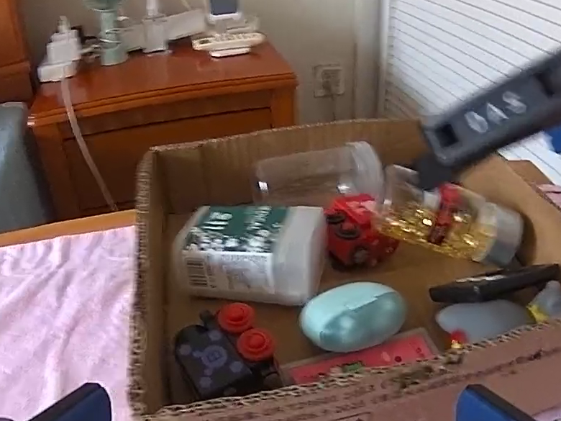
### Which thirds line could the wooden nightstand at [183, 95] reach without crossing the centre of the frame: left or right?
Left

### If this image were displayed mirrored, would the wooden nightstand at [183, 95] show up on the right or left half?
Right

